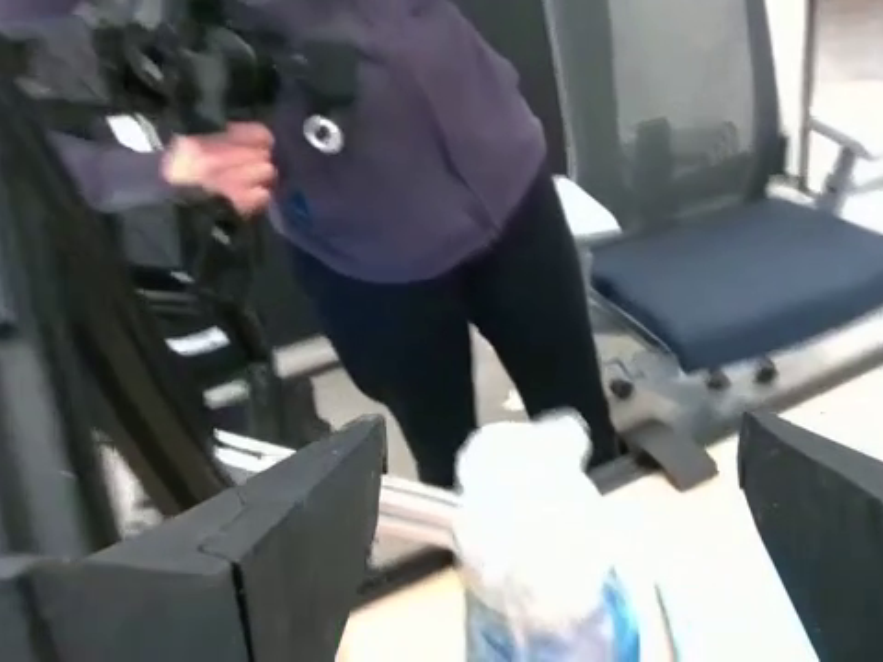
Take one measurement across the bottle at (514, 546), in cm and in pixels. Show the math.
Physical size ≈ 2.5 cm
Edges: (457, 554), (603, 536)
Size in pixels = √((603 - 457)² + (554 - 536)²) = 147 px
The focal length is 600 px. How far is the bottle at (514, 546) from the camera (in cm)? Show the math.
Depth = focal length · physical size / size in pixels = 600 · 2.5 / 147 = 10.2 cm
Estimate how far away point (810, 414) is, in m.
0.325
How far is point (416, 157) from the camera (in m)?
0.550
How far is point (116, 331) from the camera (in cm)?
17.2
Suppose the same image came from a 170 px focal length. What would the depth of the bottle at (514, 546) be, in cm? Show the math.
Depth = focal length · physical size / size in pixels = 170 · 2.5 / 147 = 2.9 cm
